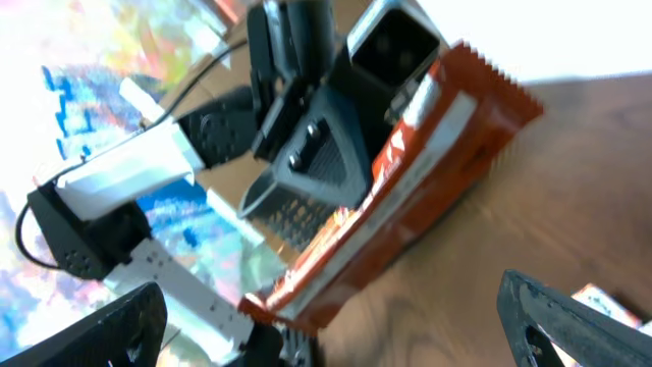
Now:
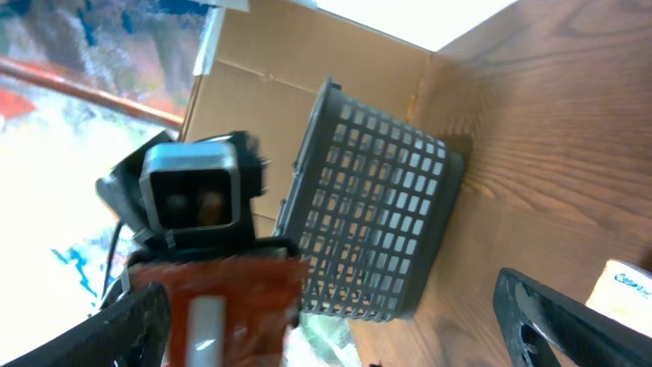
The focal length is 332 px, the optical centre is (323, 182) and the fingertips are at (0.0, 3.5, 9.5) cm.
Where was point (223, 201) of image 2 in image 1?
[410, 65]
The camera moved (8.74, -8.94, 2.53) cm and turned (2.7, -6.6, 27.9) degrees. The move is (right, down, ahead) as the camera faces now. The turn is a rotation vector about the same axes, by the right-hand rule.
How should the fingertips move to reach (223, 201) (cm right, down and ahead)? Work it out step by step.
In image 1: (410, 65)
Lens distortion: small
Without the rotation = (410, 65) rotated by (-2.7, 6.6, -27.9) degrees = (386, 43)
Disparity in x = 386 - 223 = 163 px
Pixels from centre = 386 - 323 = 63 px
Depth = (focal length · move right - pixels from centre · move ahead) / disparity = (332 · 8.74 - 63 · 2.53) / 163 = (2901.68 - 159.39) / 163 = 2742.29 / 163 = 16.8 cm
Right of the camera = (x - centre x) · depth / focal length = (223 - 323) · 16.8 / 332 = -5.1 cm
Down from the camera = (y - centre y) · depth / focal length = (201 - 182) · 16.8 / 332 = 1.0 cm
From the fingertips = (right, down, depth) - fingertips = (-5.1, 1.0, 16.8) - (0.0, 3.5, 9.5) = (-5.1, -2.5, 7.3) cm
Would the fingertips close on that exact spot? no
